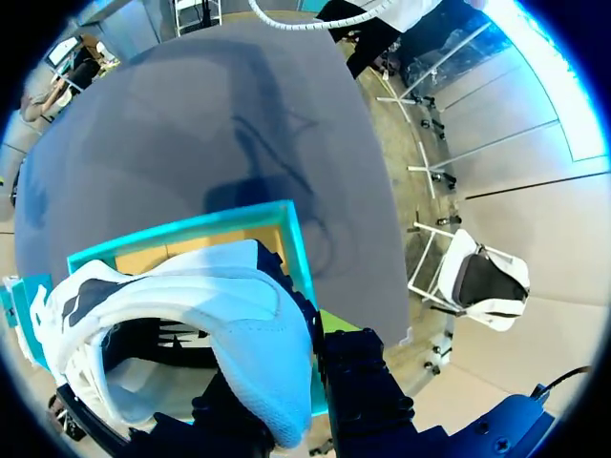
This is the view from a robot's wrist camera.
how far away is the spot at pixel (465,190) from the spot at pixel (436,376)
Answer in centimetres. A rough figure will do. Use a full sentence.
As the crow flies, the spot at pixel (436,376) to the spot at pixel (465,190) is 171 centimeters.
So how far away from us is the spot at pixel (446,372) in this picture in centimetres? A rough figure will do. Use a full sentence.
Measured from the camera, the spot at pixel (446,372) is 116 centimeters away.
Next, the distance between the spot at pixel (416,331) and the spot at pixel (276,231). Answer in centimetres. A rough figure will do. Use a full sentence.
As the crow flies, the spot at pixel (416,331) to the spot at pixel (276,231) is 156 centimeters.
Find which of the spot at pixel (389,137) and the spot at pixel (286,92) lies farther from the camera. Use a full sentence.
Of the spot at pixel (389,137) and the spot at pixel (286,92), the one farther from the camera is the spot at pixel (389,137).
From the camera's point of view, is the spot at pixel (465,190) or the spot at pixel (276,231) farther away? Use a full sentence.
Of the pair the spot at pixel (276,231) and the spot at pixel (465,190), the one farther out is the spot at pixel (465,190).
Estimate the distance between the camera and the spot at pixel (436,376). Answer in centimetres. A rough figure will do. Use a full sentence.
The z-distance from the camera to the spot at pixel (436,376) is 124 centimeters.
Range to the spot at pixel (416,331) in centimetres? A rough figure will do. Use a full sentence.
The distance between the lens and the spot at pixel (416,331) is 129 centimeters.
